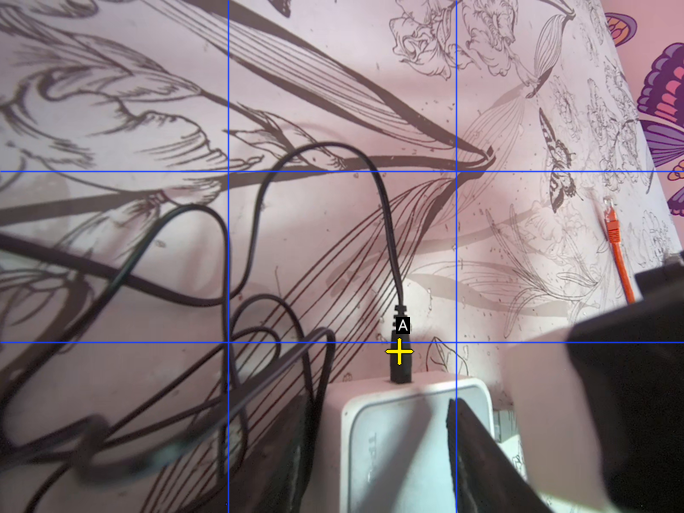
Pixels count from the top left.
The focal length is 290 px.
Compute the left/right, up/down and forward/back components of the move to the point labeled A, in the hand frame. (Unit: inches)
Right 0.4 inches, up 0.3 inches, forward 0.8 inches

